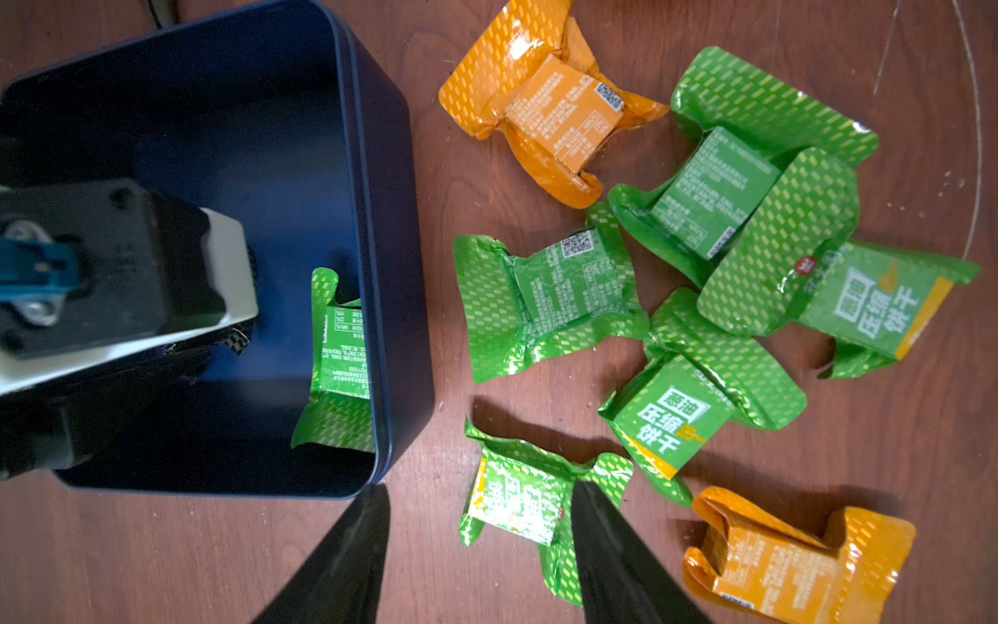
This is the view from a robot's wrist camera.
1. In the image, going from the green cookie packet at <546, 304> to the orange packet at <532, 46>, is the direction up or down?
up
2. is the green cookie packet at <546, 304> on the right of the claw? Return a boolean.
true
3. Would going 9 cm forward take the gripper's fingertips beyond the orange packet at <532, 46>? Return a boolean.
false
